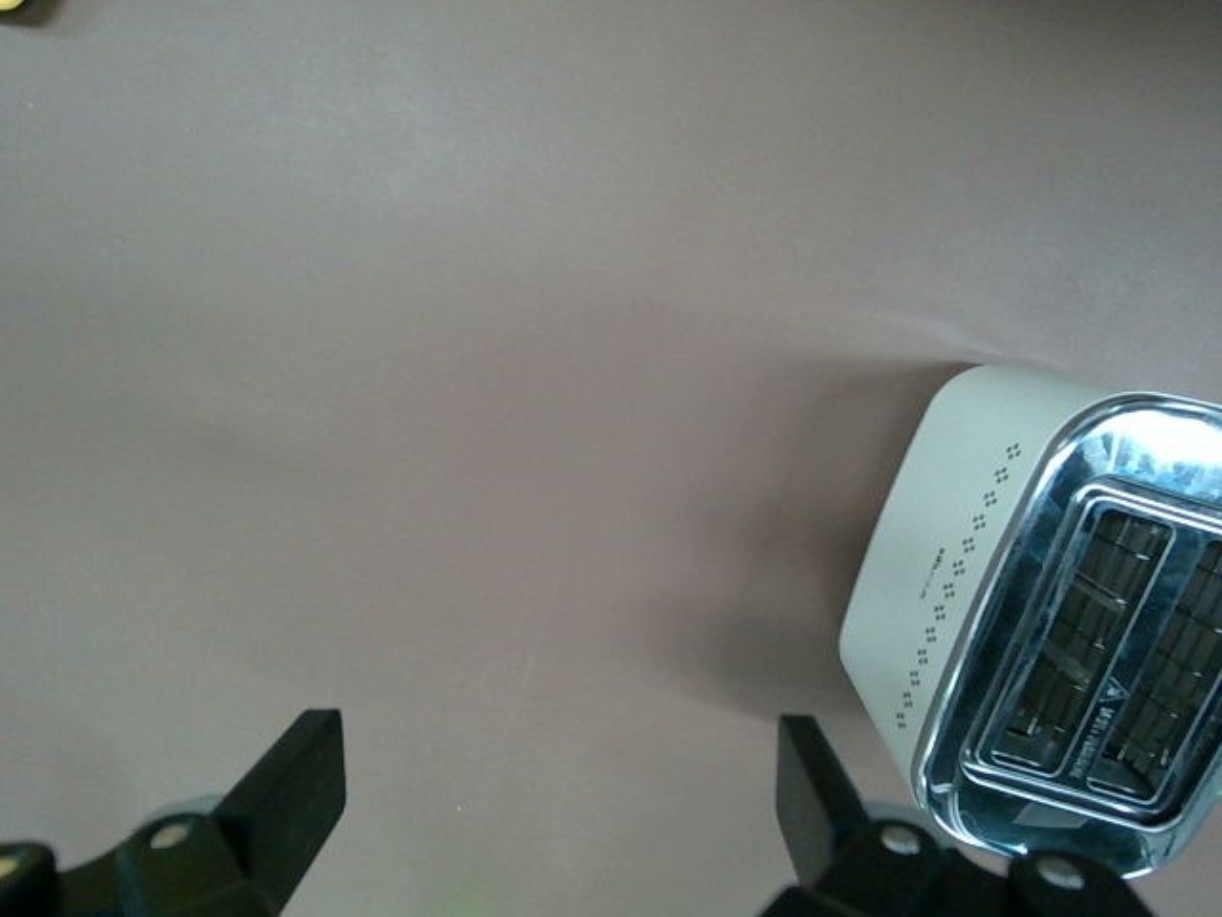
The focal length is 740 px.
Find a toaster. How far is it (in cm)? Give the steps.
Pixel: (1033, 631)
Endpoints: (1006, 852), (1088, 385)
Size in pixels = sqrt((1088 - 1006)^2 + (852 - 385)^2) = 474 px
Real size: about 24.5 cm
Distance = focal length * real size / size in pixels = 740 * 24.5 / 474 = 38.2 cm
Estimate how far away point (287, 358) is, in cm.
52.2
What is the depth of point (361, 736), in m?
0.583
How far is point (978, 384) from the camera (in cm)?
45.6
